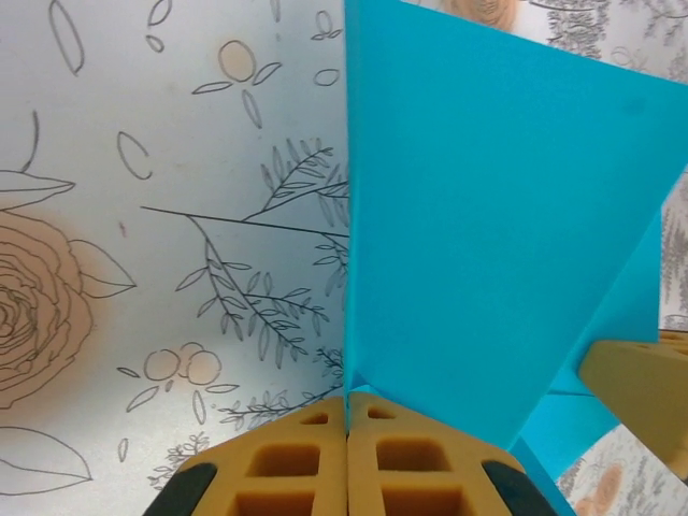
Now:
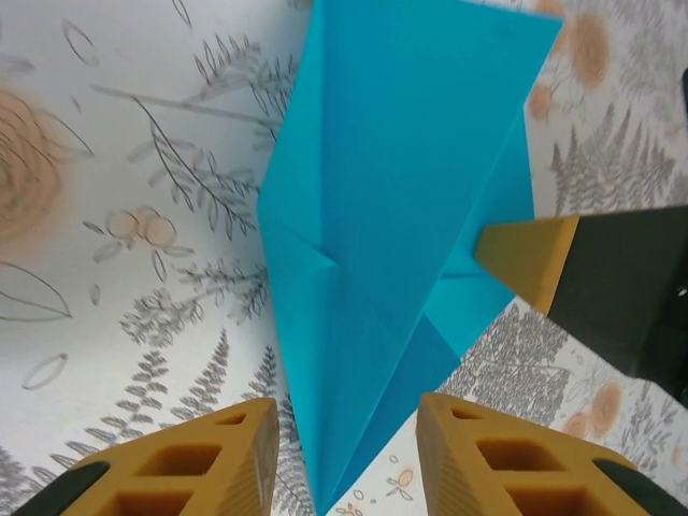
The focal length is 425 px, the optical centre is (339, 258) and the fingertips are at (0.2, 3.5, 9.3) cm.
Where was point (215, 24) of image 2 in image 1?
[288, 126]
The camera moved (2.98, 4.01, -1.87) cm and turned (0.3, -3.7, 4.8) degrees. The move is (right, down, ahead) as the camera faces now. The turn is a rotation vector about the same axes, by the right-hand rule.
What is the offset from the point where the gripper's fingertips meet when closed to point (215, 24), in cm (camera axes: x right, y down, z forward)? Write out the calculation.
In image 1: (288, 126)
Lens distortion: small
Corrected for the turn = (288, 126) rotated by (-0.3, 3.7, -4.8) degrees = (305, 133)
Parallax in y = 133 − 24 = 109 px
Pixels from centre = 133 − 258 = -125 px
Depth = (focal length × move down − pixels from centre × move ahead) / parallax = (425 × 4.01 − (-125) × (-1.87)) / 109 = (1704.25 − 233.75) / 109 = 1470.5 / 109 = 13.5 cm
Right of the camera = (x − centre x) × depth / focal length = (215 − 339) × 13.5 / 425 = -3.9 cm
Down from the camera = (y − centre y) × depth / focal length = (24 − 258) × 13.5 / 425 = -7.4 cm
From the fingertips = (right, down, depth) − fingertips = (-3.9, -7.4, 13.5) − (0.2, 3.5, 9.3) = (-4.1, -10.9, 4.2) cm
Is that point where the fingertips would close? no
